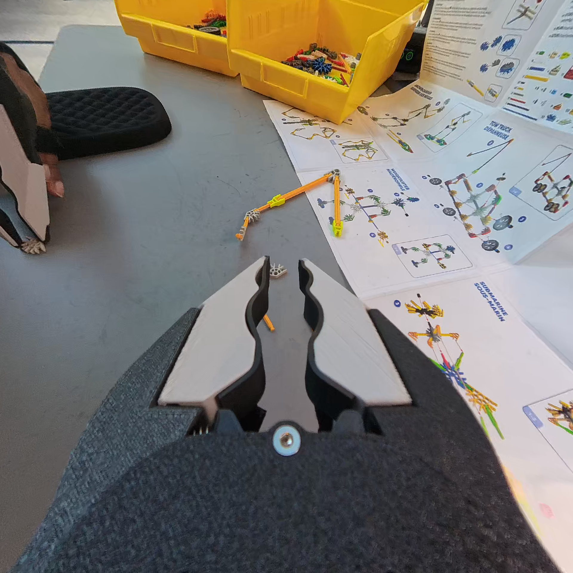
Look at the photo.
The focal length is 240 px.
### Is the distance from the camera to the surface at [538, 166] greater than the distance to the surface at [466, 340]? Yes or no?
Yes.

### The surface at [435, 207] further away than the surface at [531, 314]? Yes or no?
Yes.

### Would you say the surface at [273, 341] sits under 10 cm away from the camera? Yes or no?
No.

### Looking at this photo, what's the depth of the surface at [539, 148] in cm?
25.3 cm.

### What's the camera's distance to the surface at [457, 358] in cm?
19.7 cm.

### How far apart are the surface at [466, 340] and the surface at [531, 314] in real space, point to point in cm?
7.5 cm.

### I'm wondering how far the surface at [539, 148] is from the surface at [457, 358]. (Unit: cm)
24.7 cm.

